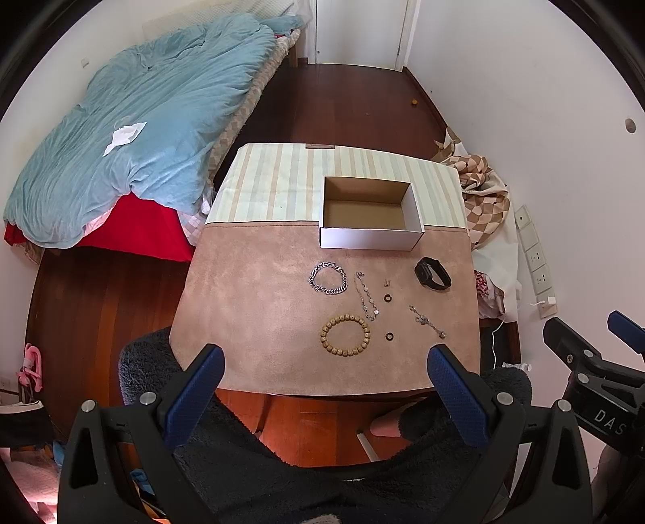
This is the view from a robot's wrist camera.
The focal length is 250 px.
The distance between the camera and the point at (344, 111) comes out to 138 centimeters.
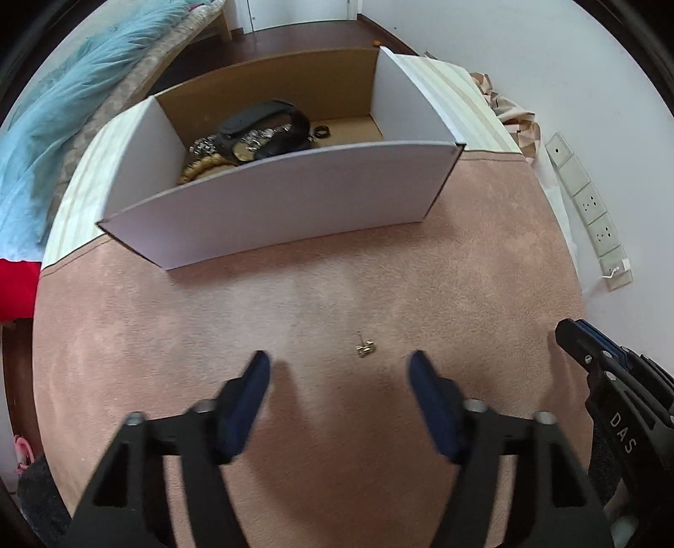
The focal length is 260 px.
The distance between the camera and the point at (370, 358) comes out to 14 centimeters.
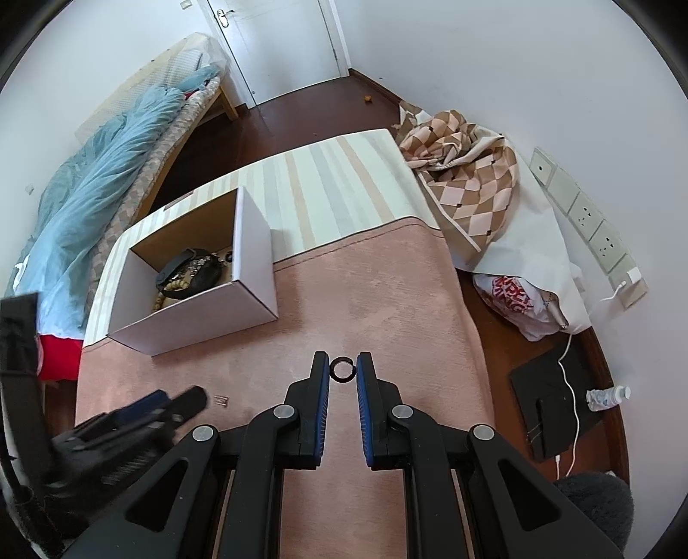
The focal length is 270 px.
The distance between the camera and the point at (157, 164) comes out to 68 centimeters.
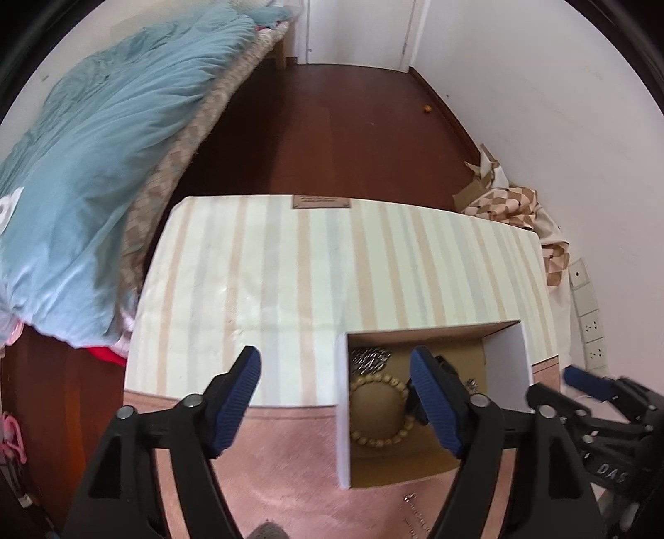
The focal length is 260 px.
The distance between the camera and the point at (348, 140) comes out to 107 centimeters.
